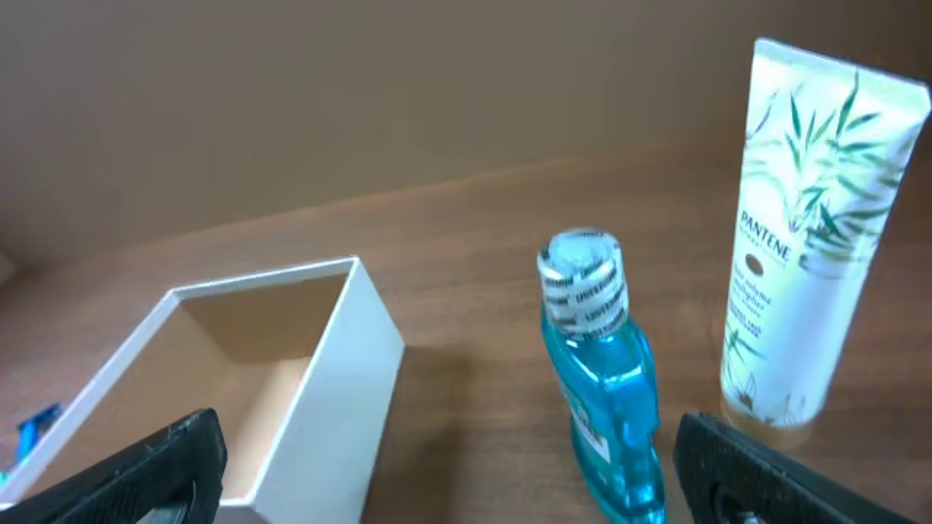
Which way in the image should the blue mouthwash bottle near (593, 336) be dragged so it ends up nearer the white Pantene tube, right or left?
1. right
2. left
1. right
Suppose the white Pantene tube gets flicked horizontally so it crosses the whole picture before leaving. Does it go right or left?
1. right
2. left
2. left
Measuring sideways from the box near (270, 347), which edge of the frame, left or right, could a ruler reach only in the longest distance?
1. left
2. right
2. right
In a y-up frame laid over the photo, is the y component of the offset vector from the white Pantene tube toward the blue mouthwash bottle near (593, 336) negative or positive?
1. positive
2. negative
2. negative
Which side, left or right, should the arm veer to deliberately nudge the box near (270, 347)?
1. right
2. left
2. left
